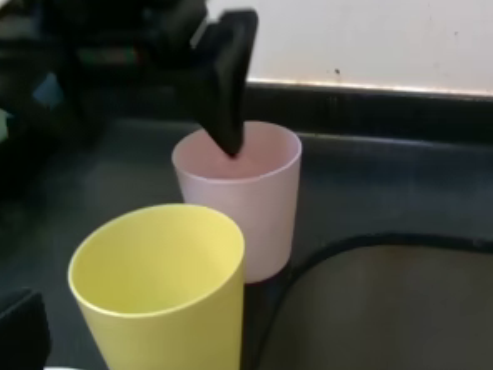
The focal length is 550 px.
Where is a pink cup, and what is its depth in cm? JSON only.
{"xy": [244, 185], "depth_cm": 30.1}
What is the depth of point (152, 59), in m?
0.239
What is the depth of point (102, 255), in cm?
25.9
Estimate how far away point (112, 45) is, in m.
0.235
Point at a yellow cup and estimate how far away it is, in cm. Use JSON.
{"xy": [155, 267], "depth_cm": 28.0}
